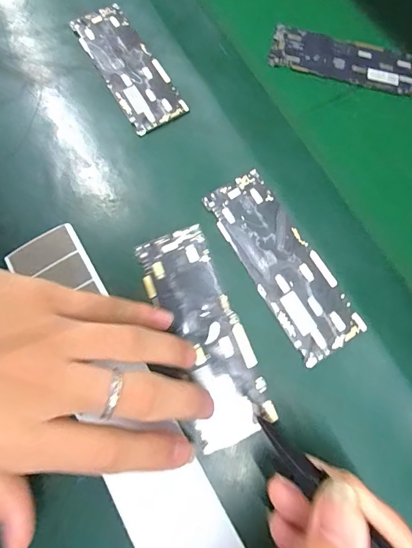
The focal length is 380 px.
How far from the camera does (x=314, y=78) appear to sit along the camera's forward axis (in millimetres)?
286

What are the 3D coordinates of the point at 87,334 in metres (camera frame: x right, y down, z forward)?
(-0.057, 0.026, 0.193)

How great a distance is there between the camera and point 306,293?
246mm

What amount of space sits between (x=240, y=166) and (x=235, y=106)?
0.05 m

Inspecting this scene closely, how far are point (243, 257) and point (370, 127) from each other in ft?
0.51

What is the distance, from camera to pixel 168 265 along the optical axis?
25.0cm

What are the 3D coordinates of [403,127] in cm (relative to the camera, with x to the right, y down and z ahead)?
(15.9, -11.9, 28.3)

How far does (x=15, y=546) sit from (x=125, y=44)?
319 mm

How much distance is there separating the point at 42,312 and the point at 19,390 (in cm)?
3.4

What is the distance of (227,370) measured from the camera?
0.24 m

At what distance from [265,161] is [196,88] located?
0.08m

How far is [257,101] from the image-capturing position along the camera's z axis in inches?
10.84

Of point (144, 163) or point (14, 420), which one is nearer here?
point (14, 420)

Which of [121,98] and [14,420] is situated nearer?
[14,420]

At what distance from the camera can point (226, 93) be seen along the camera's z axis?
276 millimetres

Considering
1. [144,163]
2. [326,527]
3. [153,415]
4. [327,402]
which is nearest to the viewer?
[326,527]

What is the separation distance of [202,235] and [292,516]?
151mm

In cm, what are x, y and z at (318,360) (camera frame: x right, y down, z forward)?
(6.7, 4.7, 24.0)

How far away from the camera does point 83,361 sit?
0.619 feet

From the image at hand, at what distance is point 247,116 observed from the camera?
272 millimetres

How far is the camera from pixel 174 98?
0.27 meters

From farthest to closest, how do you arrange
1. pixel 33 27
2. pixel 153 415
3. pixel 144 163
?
pixel 33 27 → pixel 144 163 → pixel 153 415

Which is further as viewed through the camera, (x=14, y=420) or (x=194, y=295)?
(x=194, y=295)
